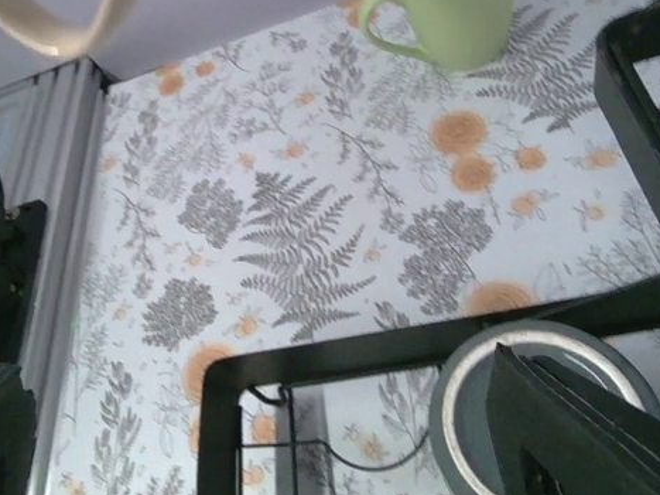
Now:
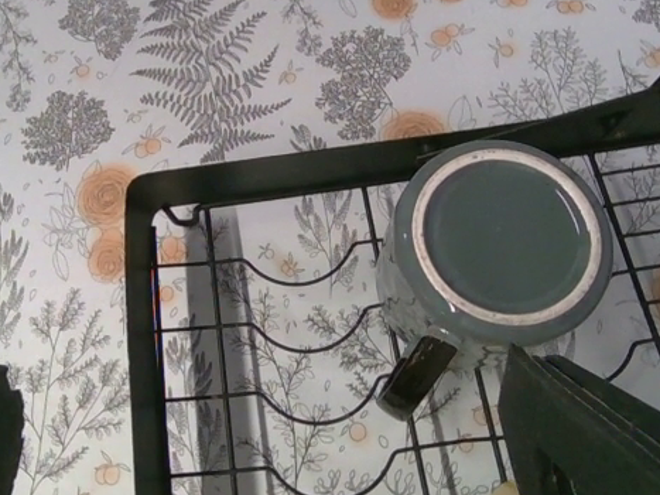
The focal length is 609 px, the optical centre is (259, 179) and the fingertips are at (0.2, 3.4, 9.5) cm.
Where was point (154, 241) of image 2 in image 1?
[241, 421]
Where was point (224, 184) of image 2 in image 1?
[306, 364]
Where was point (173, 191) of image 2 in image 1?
[256, 372]
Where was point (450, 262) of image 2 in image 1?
[481, 456]
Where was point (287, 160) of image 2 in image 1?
[363, 340]
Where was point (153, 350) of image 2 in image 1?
out of view
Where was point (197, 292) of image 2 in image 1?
[283, 473]
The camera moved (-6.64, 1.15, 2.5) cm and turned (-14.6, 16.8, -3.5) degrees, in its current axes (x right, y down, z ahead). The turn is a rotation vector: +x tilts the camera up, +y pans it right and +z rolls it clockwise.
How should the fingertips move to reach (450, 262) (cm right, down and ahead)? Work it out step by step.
Same point in image 1: (481, 456)
Lens distortion: small
With the camera's turn undone = (481, 456) rotated by (14.6, -16.8, 3.5) degrees = (273, 281)
Disparity in x = 273 − 450 = -177 px
Pixels from centre = 273 − 259 = 14 px
Depth = (focal length × move right − pixels from centre × move ahead) / disparity = (609 × (-6.64) − 14 × 2.5) / (-177) = (-4043.76 − 35) / (-177) = -4078.76 / (-177) = 23.0 cm
Right of the camera = (x − centre x) × depth / focal length = (450 − 259) × 23.0 / 609 = 7.2 cm
Down from the camera = (y − centre y) × depth / focal length = (262 − 179) × 23.0 / 609 = 3.1 cm
Offset = (right, down, depth) − fingertips = (7.2, 3.1, 23.0) − (0.2, 3.4, 9.5) = (7.0, -0.3, 13.5) cm
Between the fingers? no
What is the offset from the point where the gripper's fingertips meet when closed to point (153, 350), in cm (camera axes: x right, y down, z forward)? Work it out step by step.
Same point in image 1: out of view, so can't triangulate
Depth by eye ≈ 30.4 cm
Right of the camera = (x − centre x) × depth / focal length = (153 − 259) × 30.4 / 609 = -5.3 cm
Down from the camera = (y − centre y) × depth / focal length = (350 − 179) × 30.4 / 609 = 8.5 cm
Offset = (right, down, depth) − fingertips = (-5.3, 8.5, 30.4) − (0.2, 3.4, 9.5) = (-5.5, 5.1, 20.9) cm
Between the fingers? no
